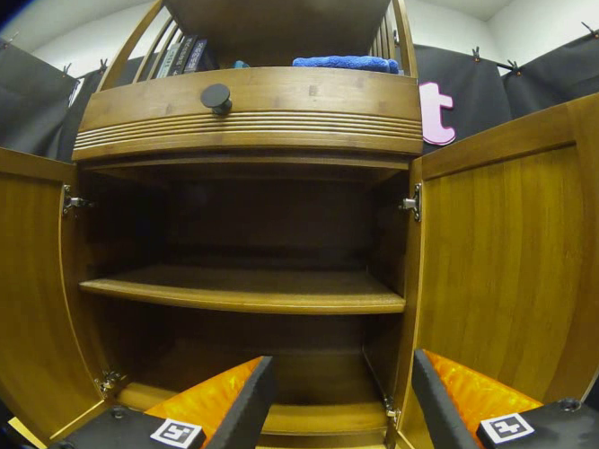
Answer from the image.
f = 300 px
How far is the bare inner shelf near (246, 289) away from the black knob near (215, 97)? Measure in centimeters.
32.2 cm

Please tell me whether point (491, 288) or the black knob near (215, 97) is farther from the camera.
The black knob near (215, 97)

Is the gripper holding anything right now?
No, the gripper isn't holding anything.

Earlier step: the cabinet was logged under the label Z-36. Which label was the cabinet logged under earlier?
Z-36

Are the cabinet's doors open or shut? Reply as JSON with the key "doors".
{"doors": "open"}

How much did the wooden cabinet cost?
Can't tell from the photo.

